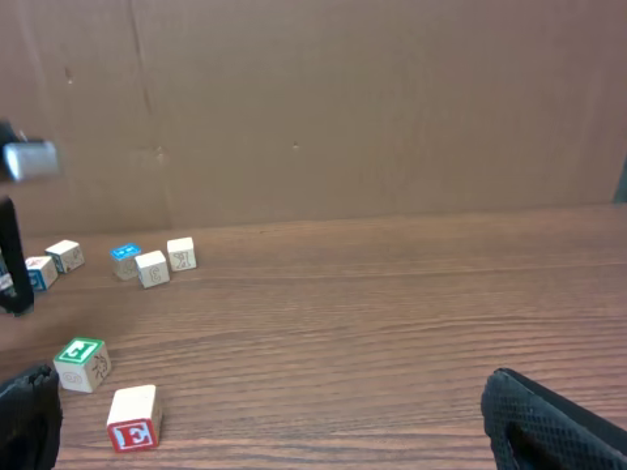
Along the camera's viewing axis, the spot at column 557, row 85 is 575 millimetres out.
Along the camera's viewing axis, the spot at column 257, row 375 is 354 millimetres out.
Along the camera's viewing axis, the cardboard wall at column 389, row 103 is 570 millimetres out.
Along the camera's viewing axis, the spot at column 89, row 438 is 298 millimetres out.
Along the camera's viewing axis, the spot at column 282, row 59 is 535 millimetres out.
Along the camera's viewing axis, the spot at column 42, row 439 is 83 millimetres out.
